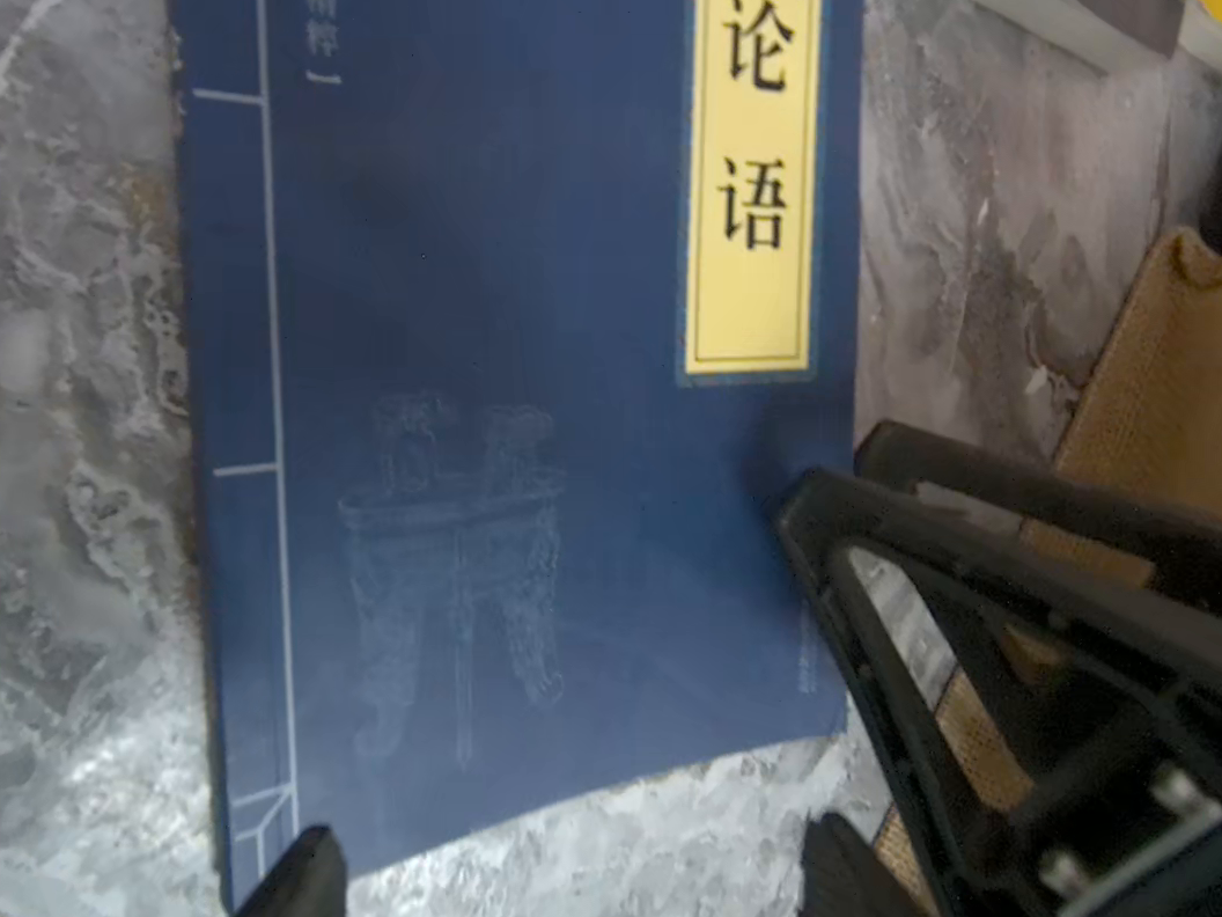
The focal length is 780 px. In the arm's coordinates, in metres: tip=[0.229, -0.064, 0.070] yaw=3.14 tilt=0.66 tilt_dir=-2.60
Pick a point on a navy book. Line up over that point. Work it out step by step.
Navy book: pixel (506, 300)
Where the gripper would land: (411, 677)
Offset right in the picture ≈ 0.019 m
Offset up in the picture ≈ 0.062 m
Picture right, in the arm's axes = (cos(yaw), sin(yaw)) = (cos(3.14), sin(3.14)) = (-1.000, 0.002)
Picture up, in the arm's axes = (-sin(yaw), cos(yaw)) = (-0.002, -1.000)
Move = offset right * picture right + offset up * picture up = 0.019 * (-1.000, 0.002) + 0.062 * (-0.002, -1.000) = (-0.019, -0.062) m
Goal = tip + move = (0.229, -0.064) + (-0.019, -0.062) = (0.210, -0.126) m
Length of the move = sqrt((-0.019)^2 + (-0.062)^2) = 0.065 m
Lined up before moving (within 0.02 m)? 0.065 >= 0.02, so no
